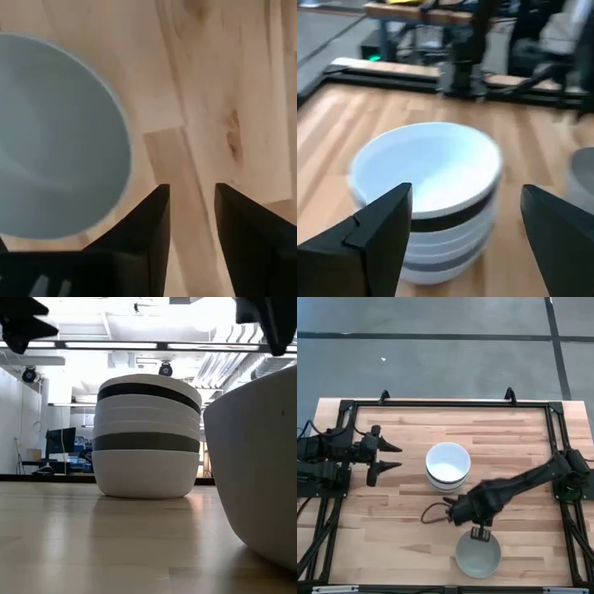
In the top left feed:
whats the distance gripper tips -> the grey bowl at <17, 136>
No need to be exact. ~20 cm
